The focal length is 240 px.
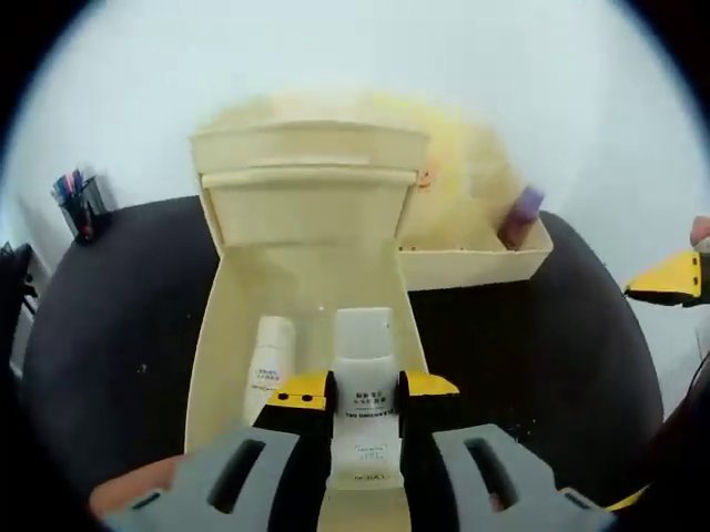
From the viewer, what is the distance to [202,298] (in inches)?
7.17

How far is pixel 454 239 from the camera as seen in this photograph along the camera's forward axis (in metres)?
0.262

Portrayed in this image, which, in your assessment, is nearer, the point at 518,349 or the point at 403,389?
the point at 403,389

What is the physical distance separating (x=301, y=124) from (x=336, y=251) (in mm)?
92

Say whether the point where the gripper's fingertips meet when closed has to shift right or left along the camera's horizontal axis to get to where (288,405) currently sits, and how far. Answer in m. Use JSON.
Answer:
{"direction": "left", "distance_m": 0.023}

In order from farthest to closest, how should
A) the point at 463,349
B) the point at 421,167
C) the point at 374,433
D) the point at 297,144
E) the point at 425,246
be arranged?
the point at 425,246
the point at 463,349
the point at 421,167
the point at 297,144
the point at 374,433

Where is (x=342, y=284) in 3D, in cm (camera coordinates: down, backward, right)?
(1.5, -19.8, -1.4)

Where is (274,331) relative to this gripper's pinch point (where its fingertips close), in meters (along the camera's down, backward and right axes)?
(-0.007, -0.019, -0.053)

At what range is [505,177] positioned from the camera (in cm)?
27.2

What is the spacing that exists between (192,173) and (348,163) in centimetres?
31.4

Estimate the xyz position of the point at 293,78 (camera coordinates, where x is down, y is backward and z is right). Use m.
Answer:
(-0.241, -0.221, -0.085)

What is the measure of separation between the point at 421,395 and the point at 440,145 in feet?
0.816

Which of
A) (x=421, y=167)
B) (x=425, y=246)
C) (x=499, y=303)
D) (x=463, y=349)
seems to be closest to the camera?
(x=421, y=167)

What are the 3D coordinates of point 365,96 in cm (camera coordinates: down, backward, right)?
(-22.8, -25.8, 0.8)

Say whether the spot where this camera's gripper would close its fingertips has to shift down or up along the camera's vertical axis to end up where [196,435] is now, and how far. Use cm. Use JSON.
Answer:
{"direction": "down", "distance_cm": 3.3}

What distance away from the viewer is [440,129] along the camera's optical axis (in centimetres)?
22.0

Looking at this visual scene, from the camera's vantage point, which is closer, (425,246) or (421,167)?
(421,167)

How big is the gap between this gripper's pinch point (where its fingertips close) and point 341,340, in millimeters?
27

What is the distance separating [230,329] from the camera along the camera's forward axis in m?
0.132

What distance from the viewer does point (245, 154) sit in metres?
0.103

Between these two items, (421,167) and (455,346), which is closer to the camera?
(421,167)

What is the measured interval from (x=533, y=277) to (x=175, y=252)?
18.31 inches

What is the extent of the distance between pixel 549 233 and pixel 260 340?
539mm

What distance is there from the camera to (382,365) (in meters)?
0.095

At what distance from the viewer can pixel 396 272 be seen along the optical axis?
16.3 cm

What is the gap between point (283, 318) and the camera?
0.496 feet

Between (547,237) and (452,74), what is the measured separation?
0.859 feet
